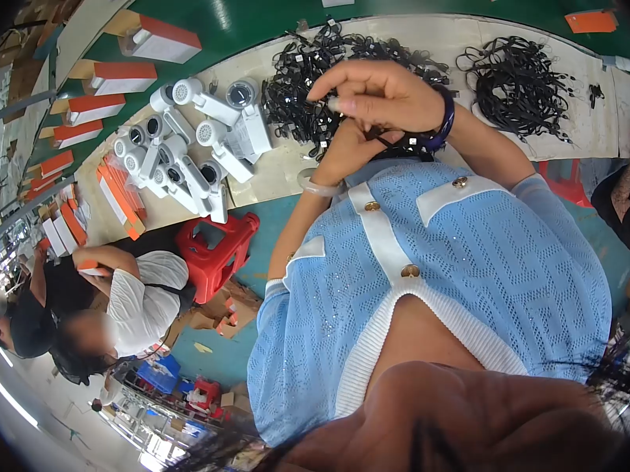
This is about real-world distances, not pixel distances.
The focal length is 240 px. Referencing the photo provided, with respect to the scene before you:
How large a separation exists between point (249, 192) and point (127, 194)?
0.399 metres

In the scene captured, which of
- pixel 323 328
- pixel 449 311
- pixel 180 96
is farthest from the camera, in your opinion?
pixel 180 96

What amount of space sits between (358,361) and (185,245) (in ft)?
3.735

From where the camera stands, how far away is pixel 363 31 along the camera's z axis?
334 mm

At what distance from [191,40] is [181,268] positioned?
0.896 metres

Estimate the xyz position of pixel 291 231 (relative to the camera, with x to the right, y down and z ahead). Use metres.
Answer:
(-0.036, -0.007, 0.366)

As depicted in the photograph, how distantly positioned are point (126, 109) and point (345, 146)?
0.660 metres

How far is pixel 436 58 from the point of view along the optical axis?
33.9cm

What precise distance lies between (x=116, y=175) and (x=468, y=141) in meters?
0.820

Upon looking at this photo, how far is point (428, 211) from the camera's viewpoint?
0.210 metres

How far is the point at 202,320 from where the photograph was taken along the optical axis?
6.239 ft

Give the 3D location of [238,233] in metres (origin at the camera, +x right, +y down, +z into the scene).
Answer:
(-0.402, -0.012, 1.239)

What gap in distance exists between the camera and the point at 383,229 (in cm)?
22.4

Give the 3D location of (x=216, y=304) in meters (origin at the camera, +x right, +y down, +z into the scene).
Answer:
(-0.783, 0.547, 1.765)

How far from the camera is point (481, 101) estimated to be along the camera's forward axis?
1.172ft

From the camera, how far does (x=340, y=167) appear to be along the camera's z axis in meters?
0.320

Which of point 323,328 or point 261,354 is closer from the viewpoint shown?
point 323,328

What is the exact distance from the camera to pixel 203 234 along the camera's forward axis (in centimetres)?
150.5

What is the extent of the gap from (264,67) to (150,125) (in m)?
0.302

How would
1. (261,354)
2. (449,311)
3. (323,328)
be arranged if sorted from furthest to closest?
1. (261,354)
2. (323,328)
3. (449,311)

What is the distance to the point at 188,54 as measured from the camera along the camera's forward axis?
0.375m

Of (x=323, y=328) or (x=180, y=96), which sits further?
(x=180, y=96)

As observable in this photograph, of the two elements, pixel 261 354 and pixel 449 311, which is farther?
pixel 261 354
